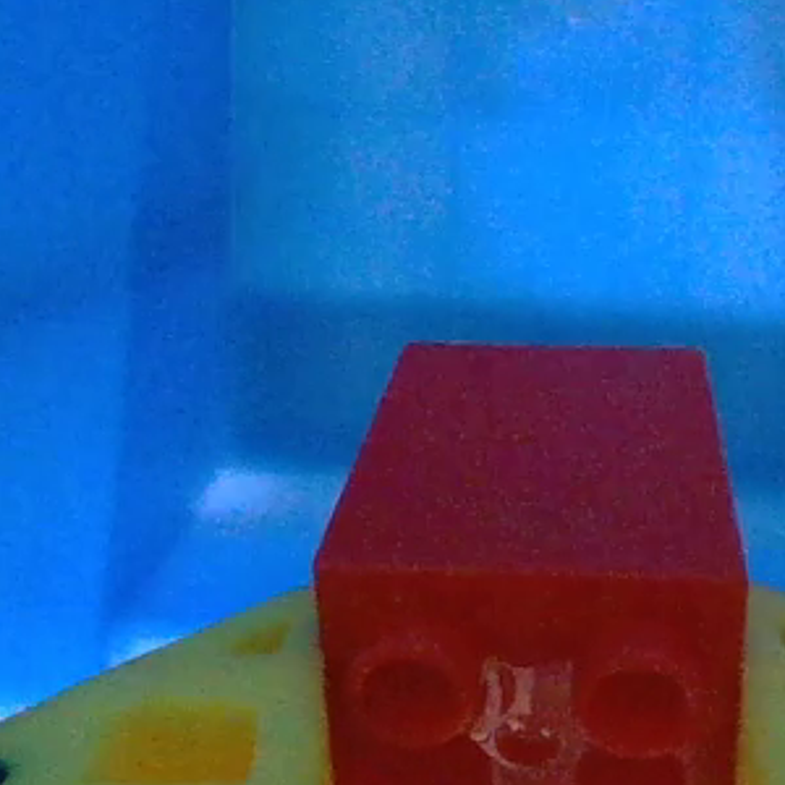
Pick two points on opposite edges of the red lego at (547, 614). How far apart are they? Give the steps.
Real size ≈ 3.0 cm
Edges: (320, 614), (744, 614)
Size in the image = 744 - 320 = 424 px
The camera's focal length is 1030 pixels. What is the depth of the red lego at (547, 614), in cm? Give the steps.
Depth = focal length × real size / size in the image = 1030 × 3.0 / 424 = 7.3 cm
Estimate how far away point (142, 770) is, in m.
0.068
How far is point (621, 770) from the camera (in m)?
0.075
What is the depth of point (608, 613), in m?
0.072
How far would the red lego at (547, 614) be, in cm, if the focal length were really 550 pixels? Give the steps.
Depth = focal length × real size / size in the image = 550 × 3.0 / 424 = 3.9 cm
